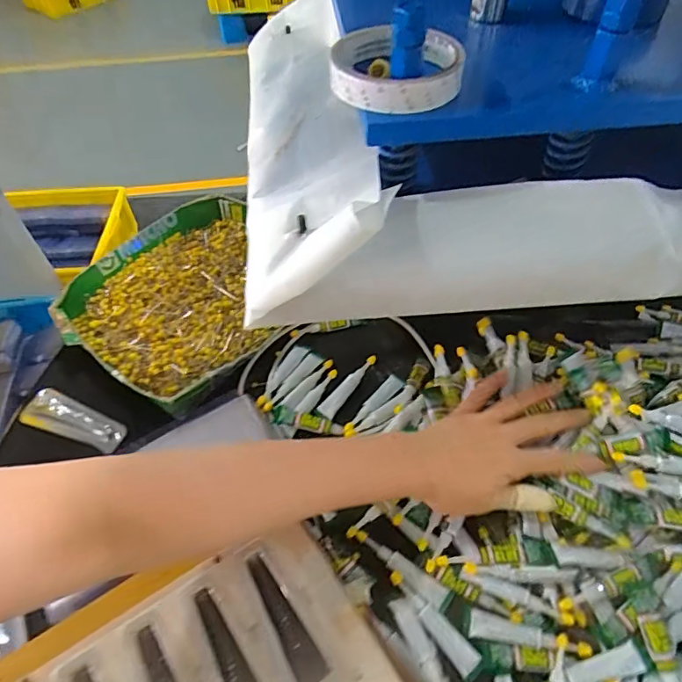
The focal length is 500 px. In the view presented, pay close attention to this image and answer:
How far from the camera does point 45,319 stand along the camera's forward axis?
0.760 meters

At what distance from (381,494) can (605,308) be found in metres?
0.353

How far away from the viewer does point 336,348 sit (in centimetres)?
50.6

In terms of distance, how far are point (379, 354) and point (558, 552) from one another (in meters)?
0.227

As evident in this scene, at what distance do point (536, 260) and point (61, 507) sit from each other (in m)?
0.325

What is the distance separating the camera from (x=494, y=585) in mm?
361

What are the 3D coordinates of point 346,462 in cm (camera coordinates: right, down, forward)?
(0.4, 8.0, 32.9)

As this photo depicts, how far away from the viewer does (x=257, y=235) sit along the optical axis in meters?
0.352

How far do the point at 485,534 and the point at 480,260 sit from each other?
21.4 centimetres

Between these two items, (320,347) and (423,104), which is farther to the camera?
(320,347)

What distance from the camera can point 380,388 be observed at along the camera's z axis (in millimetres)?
473

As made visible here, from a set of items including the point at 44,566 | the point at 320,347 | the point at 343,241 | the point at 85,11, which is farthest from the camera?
the point at 85,11

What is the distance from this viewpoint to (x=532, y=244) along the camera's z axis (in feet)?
1.130

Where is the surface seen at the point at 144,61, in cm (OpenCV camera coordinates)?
(-71.5, -101.9, 182.7)

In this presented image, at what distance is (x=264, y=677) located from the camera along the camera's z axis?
1.038 ft

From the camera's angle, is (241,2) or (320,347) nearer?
(320,347)

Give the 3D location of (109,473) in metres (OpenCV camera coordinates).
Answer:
(-0.127, 0.072, 0.274)

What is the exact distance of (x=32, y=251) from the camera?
99.3 cm

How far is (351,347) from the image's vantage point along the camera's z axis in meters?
0.506

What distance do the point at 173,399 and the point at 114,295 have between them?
0.149m

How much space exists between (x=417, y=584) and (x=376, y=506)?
0.205 ft

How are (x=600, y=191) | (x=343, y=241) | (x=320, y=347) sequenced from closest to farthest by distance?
(x=343, y=241), (x=600, y=191), (x=320, y=347)
